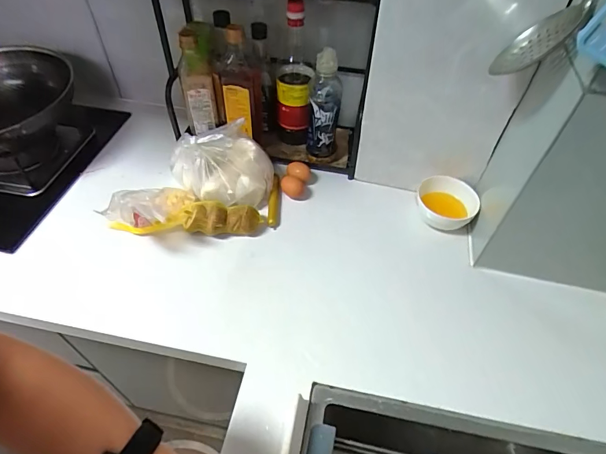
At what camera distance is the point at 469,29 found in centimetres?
59.3

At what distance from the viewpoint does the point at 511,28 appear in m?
0.590

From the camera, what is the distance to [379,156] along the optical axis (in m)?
0.787

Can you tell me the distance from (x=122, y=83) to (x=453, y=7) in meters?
0.862

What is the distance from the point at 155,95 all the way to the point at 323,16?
52.8 centimetres

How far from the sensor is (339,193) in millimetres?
813

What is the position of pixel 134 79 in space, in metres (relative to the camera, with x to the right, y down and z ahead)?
(-0.441, -0.387, 1.016)

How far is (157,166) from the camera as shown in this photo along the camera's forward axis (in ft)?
2.721

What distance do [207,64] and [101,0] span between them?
333 mm

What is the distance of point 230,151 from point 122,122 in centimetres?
39.6

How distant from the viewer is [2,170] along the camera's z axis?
0.788 metres

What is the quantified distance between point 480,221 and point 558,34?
0.319m

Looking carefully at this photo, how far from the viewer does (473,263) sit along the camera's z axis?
69.5cm

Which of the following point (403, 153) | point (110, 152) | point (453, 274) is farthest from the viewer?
point (110, 152)

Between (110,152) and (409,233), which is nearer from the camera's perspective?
(409,233)

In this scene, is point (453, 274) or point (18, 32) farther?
point (18, 32)

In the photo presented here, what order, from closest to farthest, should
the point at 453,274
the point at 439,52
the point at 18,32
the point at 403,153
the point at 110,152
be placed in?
the point at 439,52 < the point at 453,274 < the point at 403,153 < the point at 110,152 < the point at 18,32

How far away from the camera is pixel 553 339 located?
63.3 centimetres

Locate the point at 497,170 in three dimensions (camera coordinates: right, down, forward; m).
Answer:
(0.352, -0.102, 0.705)

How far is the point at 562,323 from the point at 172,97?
2.837 ft

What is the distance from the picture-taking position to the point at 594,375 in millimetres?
596

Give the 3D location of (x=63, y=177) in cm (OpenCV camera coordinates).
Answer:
(-51.0, -10.7, 82.8)

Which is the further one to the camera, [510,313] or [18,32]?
[18,32]
